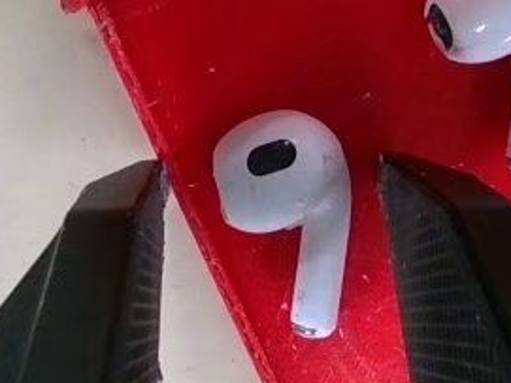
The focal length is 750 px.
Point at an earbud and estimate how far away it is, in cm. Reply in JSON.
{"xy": [281, 178], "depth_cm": 10.2}
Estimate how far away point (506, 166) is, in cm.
11.5
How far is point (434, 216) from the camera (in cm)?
8.0
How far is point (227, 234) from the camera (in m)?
0.113
